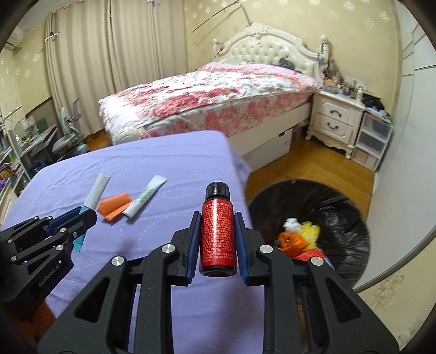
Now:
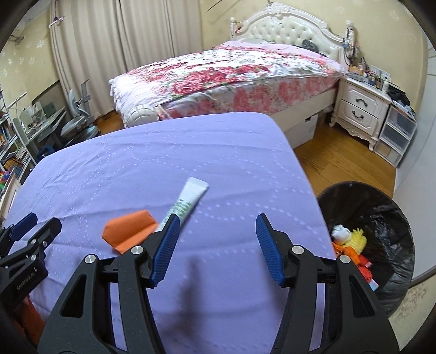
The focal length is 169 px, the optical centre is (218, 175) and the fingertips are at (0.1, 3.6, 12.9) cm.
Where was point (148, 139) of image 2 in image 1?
[131, 152]
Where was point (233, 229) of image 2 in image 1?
[176, 203]
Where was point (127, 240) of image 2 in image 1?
[113, 212]
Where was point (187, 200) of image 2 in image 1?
[151, 187]
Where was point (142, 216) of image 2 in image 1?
[123, 197]
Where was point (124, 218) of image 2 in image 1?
[112, 198]
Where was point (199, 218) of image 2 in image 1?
[157, 198]
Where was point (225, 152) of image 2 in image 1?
[182, 159]
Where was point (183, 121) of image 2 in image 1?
[157, 139]
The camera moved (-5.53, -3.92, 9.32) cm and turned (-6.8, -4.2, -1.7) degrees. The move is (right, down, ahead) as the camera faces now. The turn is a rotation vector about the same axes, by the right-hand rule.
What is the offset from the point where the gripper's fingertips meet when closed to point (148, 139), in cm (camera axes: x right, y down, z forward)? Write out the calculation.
In image 1: (131, 152)
Lens distortion: too large to triangulate
Depth by eye: about 27.2 cm
Right of the camera: about -12.2 cm
Down from the camera: about -6.5 cm
From the fingertips = (right, down, depth) - fingertips = (-12.2, -6.5, 27.2) - (0.1, 3.6, 12.9) = (-12.3, -10.1, 14.3) cm
Between the fingers? no
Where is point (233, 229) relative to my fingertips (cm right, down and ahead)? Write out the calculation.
In image 1: (176, 203)
Lens distortion: small
Corrected for the turn = (176, 203) rotated by (6.8, 4.2, 1.7) degrees = (189, 181)
Disparity in y = 181 - 229 = -48 px
Pixels from centre = 181 - 175 = 6 px
Depth = (focal length * move down - pixels from centre * move ahead) / disparity = (169 * (-3.92) - 6 * 9.32) / (-48) = (-662.48 - 55.92) / (-48) = -718.4 / (-48) = 15.0 cm
Right of the camera: about 1.4 cm
Down from the camera: about 5.0 cm
From the fingertips = (right, down, depth) - fingertips = (1.4, 5.0, 15.0) - (0.1, 3.6, 12.9) = (1.3, 1.4, 2.1) cm
Between the fingers? no
